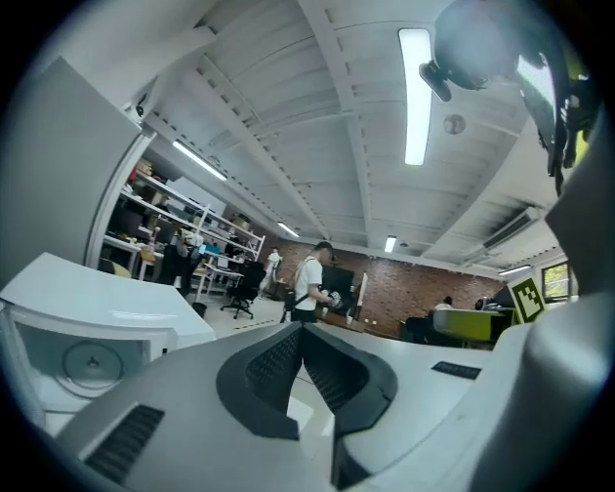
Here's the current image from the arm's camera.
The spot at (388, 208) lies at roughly 268.1 centimeters from the camera.
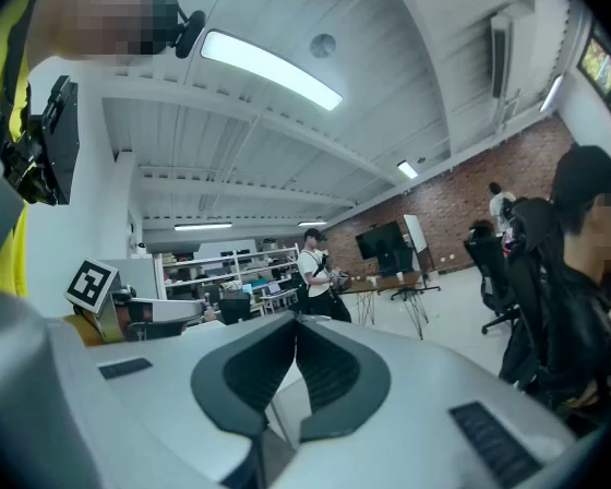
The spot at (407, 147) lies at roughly 272.5 centimeters from the camera.
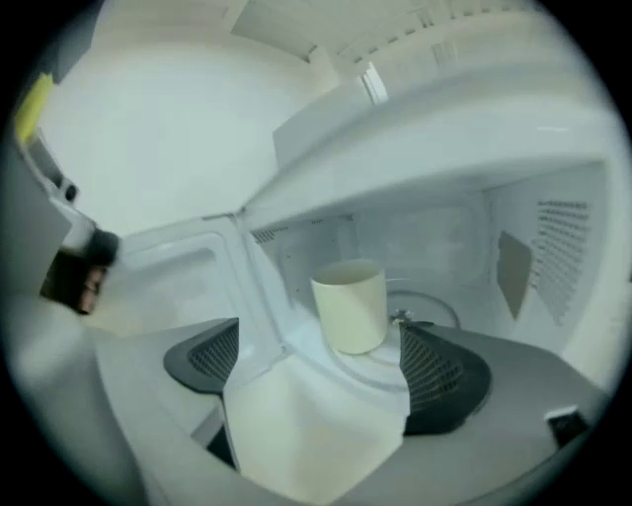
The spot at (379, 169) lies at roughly 7.4 centimeters from the camera.
